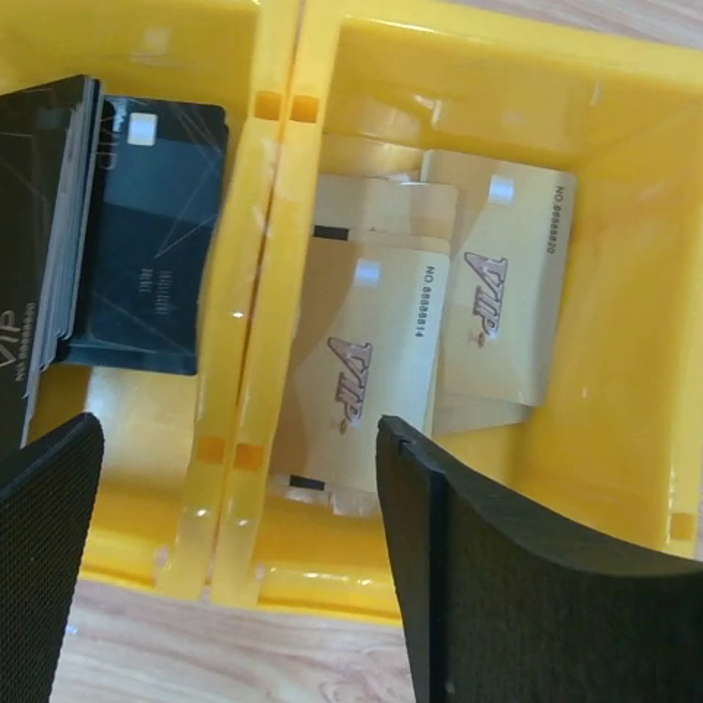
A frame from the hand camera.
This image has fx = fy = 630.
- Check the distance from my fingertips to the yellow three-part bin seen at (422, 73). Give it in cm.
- About 12 centimeters from the yellow three-part bin seen at (422, 73).
